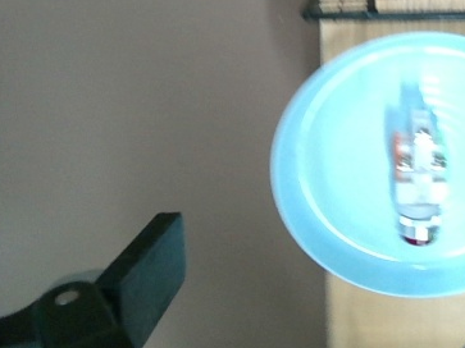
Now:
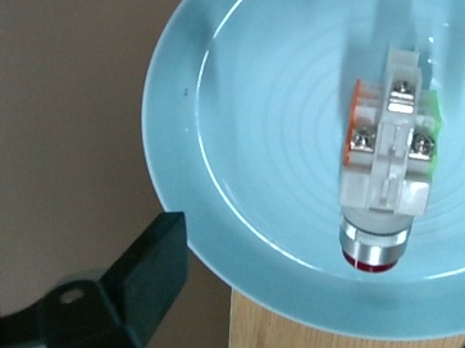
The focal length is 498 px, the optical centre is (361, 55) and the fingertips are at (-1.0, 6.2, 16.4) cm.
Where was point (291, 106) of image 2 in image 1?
[357, 152]
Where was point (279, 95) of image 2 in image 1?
[349, 147]
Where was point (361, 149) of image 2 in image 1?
[404, 169]
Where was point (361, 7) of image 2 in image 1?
[391, 90]
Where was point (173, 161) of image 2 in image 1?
[290, 199]
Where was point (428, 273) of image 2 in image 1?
[456, 242]
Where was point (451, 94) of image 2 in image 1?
[450, 130]
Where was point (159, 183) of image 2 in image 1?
[285, 213]
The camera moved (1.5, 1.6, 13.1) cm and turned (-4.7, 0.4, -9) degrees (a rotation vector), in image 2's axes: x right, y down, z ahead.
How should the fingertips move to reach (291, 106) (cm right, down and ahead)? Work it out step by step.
Match in image 1: (357, 152)
Lens distortion: small
Corrected for the turn = (357, 152) rotated by (4.7, -0.4, 9) degrees = (342, 108)
Parallax in x = 342 − 291 = 51 px
Pixels from centre = 342 − 361 = -19 px
Depth = (focal length × move right − pixels from centre × move ahead) ÷ parallax = (498 × 1.5 − (-19) × 13.1) ÷ 51 = (747 − (-248.9)) ÷ 51 = 995.9 ÷ 51 = 19.5 cm
Right of the camera = (x − centre x) × depth ÷ focal length = (291 − 361) × 19.5 ÷ 498 = -2.7 cm
Down from the camera = (y − centre y) × depth ÷ focal length = (106 − 55) × 19.5 ÷ 498 = 2.0 cm
Offset = (right, down, depth) − fingertips = (-2.7, 2.0, 19.5) − (-1.0, 6.2, 16.4) = (-1.7, -4.2, 3.1) cm
Between the fingers? no
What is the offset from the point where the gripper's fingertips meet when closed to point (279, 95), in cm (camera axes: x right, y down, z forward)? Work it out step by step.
Match in image 1: (349, 147)
Lens distortion: small
Corrected for the turn = (349, 147) rotated by (4.7, -0.4, 9) degrees = (335, 102)
Parallax in x = 335 − 279 = 56 px
Pixels from centre = 335 − 361 = -26 px
Depth = (focal length × move right − pixels from centre × move ahead) ÷ parallax = (498 × 1.5 − (-26) × 13.1) ÷ 56 = (747 − (-340.6)) ÷ 56 = 1087.6 ÷ 56 = 19.4 cm
Right of the camera = (x − centre x) × depth ÷ focal length = (279 − 361) × 19.4 ÷ 498 = -3.2 cm
Down from the camera = (y − centre y) × depth ÷ focal length = (95 − 55) × 19.4 ÷ 498 = 1.6 cm
Offset = (right, down, depth) − fingertips = (-3.2, 1.6, 19.4) − (-1.0, 6.2, 16.4) = (-2.2, -4.6, 3.0) cm
Between the fingers? no
